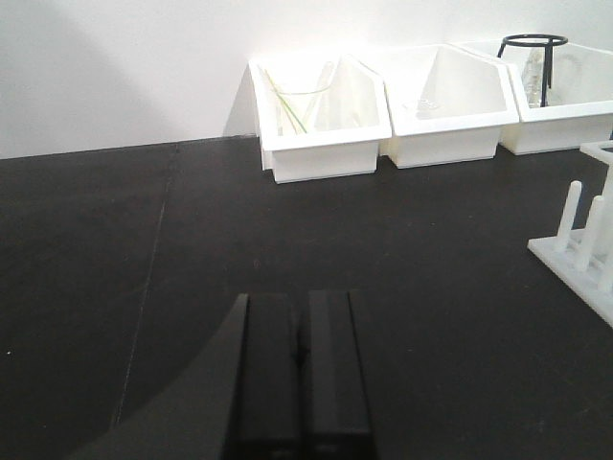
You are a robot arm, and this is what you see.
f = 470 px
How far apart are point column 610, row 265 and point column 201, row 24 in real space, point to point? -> 0.600 metres
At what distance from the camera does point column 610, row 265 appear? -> 0.358 metres
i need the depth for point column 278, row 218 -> 0.526 metres
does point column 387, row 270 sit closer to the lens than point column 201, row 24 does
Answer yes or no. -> Yes
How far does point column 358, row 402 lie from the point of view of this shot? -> 0.077 metres
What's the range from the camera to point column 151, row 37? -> 0.702 metres
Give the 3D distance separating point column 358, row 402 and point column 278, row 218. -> 0.450 metres
